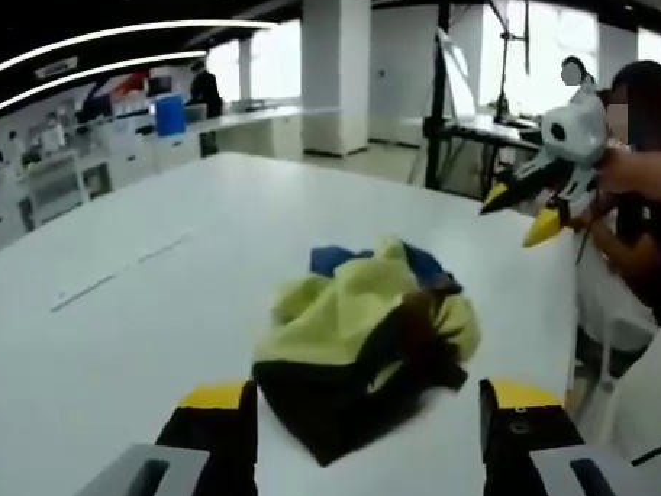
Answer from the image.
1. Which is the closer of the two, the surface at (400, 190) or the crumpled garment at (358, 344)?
the crumpled garment at (358, 344)
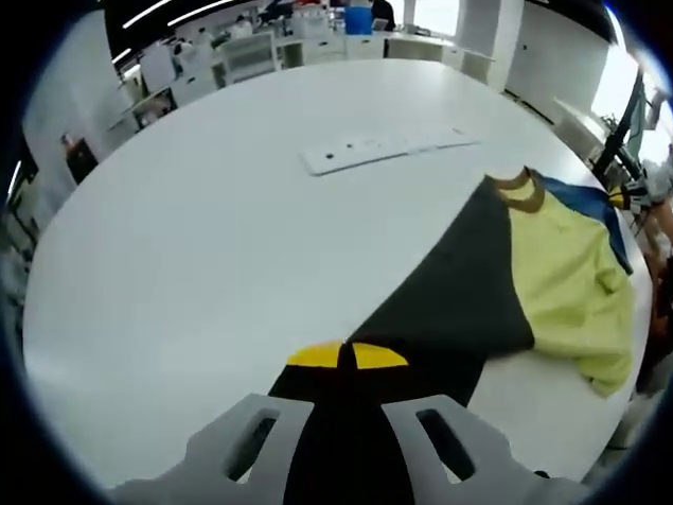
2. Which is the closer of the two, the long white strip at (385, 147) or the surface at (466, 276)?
the surface at (466, 276)
